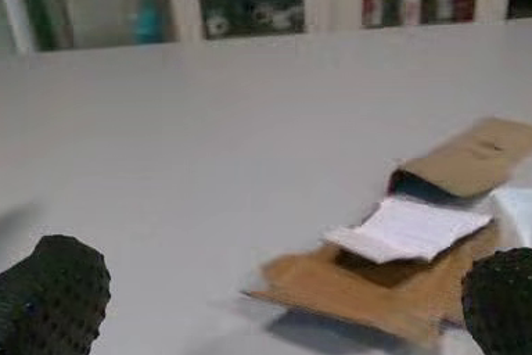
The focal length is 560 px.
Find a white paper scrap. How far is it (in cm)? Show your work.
Location: (406, 230)
Opposite edges: (327, 233), (486, 224)
Apparent size = sqrt((486 - 327)**2 + (233 - 224)**2) = 159 px
Real size ~ 7.7 cm
Distance = focal length * real size / apparent size = 560 * 7.7 / 159 = 27.1 cm
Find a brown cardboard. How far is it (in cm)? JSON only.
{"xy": [477, 161], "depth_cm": 36.9}
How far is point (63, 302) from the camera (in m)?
0.081
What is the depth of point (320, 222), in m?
0.333
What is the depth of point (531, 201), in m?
0.278
